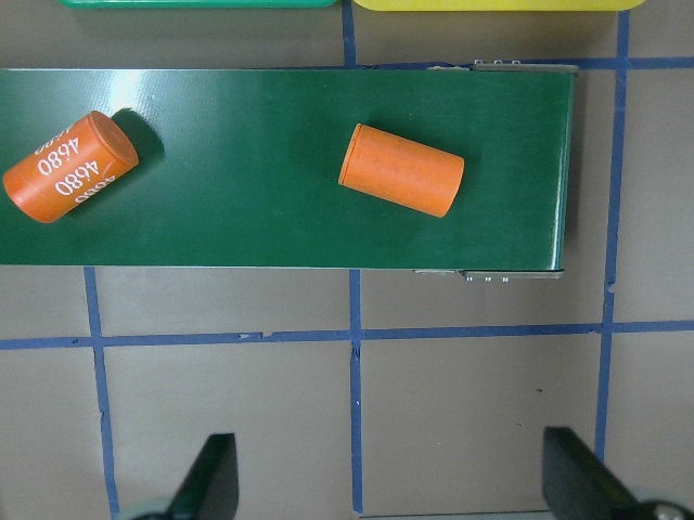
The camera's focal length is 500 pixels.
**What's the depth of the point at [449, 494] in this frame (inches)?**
approximately 20.1 inches

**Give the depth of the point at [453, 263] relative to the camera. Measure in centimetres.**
approximately 39.9 centimetres

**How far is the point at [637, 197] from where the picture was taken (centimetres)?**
approximately 46.0 centimetres

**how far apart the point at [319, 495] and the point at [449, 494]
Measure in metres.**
approximately 0.132 metres

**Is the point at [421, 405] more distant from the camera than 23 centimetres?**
yes

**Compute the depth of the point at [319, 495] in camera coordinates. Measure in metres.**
approximately 0.511 metres

